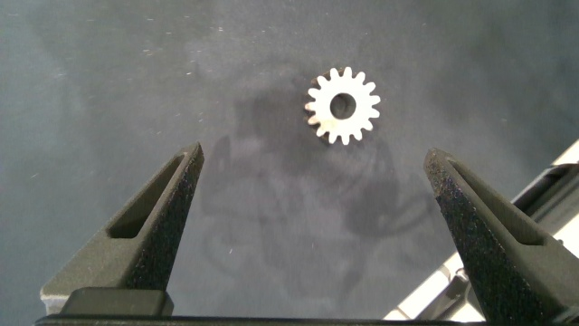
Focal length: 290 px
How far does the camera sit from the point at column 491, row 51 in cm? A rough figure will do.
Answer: ~19 cm
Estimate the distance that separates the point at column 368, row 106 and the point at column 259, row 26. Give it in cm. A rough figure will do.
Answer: ~8 cm
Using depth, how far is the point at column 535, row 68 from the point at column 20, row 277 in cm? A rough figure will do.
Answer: ~38 cm
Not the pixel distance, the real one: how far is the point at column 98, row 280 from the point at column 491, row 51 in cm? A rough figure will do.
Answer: ~24 cm
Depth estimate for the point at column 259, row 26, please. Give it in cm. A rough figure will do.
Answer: ~18 cm
